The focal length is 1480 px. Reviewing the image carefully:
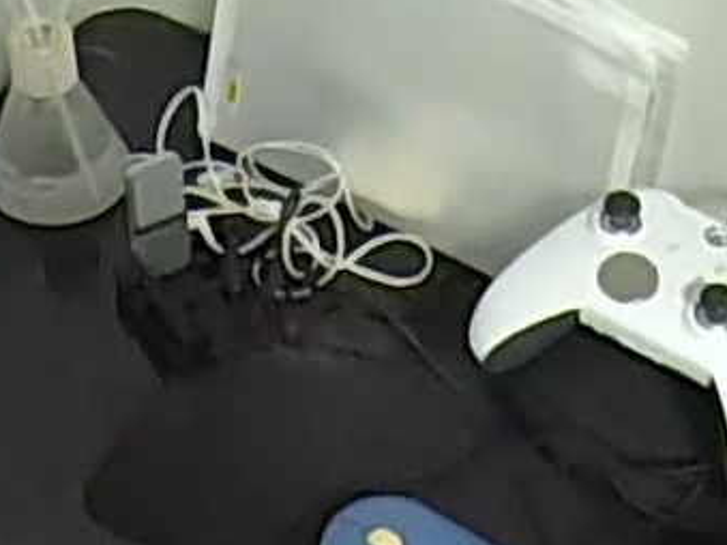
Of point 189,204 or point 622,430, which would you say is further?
point 189,204

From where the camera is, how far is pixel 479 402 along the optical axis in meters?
0.718

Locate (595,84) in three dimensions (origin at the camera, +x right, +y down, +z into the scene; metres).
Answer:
(0.109, -0.088, 0.693)

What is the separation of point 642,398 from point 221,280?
0.746ft

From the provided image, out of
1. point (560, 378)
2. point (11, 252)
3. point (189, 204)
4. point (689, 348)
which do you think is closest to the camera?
point (689, 348)

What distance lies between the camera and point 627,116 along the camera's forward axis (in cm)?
68.8

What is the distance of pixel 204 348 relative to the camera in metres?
0.732

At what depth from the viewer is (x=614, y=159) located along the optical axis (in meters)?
0.707

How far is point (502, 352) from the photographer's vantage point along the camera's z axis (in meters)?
0.649

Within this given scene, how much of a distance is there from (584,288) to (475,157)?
0.144 meters

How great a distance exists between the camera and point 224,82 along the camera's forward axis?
80.5cm

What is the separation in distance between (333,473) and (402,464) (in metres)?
0.033

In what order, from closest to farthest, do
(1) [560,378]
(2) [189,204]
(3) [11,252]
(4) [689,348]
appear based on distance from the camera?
(4) [689,348]
(1) [560,378]
(2) [189,204]
(3) [11,252]

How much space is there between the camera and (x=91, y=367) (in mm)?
891

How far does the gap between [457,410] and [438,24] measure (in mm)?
191

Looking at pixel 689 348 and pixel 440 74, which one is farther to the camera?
pixel 440 74

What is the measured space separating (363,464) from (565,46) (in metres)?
0.220

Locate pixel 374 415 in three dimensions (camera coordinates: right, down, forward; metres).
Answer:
(0.005, 0.069, 0.723)

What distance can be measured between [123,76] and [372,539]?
388 millimetres

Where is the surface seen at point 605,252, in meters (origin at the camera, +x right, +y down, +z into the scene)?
(0.106, -0.009, 0.642)

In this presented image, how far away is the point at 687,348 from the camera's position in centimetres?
61.1

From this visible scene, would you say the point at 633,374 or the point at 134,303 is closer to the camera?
the point at 633,374

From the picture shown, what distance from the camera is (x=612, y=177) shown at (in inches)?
28.00
